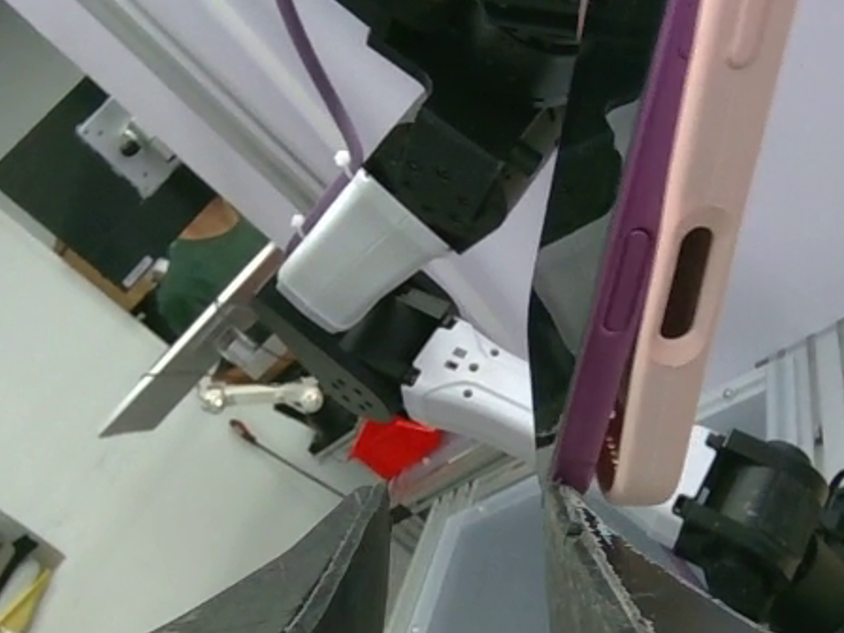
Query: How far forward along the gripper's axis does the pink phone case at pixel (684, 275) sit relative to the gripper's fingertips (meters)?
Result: Around 0.010 meters
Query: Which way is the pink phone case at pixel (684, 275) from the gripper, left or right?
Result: Right
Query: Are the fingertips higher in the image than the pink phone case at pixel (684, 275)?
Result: No
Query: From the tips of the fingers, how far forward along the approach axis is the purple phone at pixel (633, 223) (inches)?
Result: Around 0.5 inches
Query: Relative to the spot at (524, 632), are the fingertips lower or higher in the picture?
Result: Higher
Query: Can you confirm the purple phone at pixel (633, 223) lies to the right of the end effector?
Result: Yes
